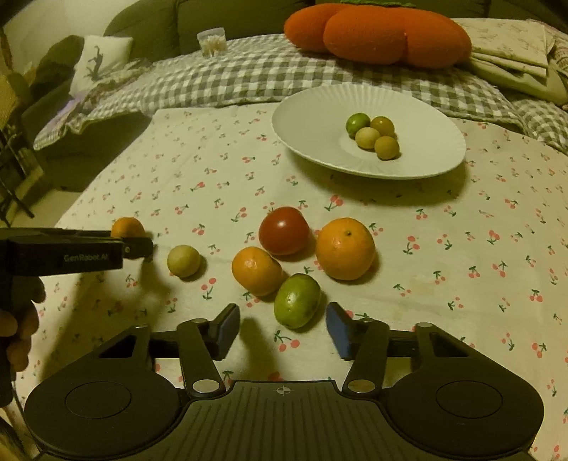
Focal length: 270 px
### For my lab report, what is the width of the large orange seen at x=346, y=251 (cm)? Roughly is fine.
Around 4 cm.

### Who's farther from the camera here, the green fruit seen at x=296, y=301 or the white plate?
The white plate.

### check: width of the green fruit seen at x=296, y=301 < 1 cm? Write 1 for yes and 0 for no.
0

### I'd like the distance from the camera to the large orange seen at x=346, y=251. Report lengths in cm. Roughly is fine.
Around 16 cm.

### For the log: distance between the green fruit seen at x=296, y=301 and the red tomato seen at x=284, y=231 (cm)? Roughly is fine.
Around 5 cm.

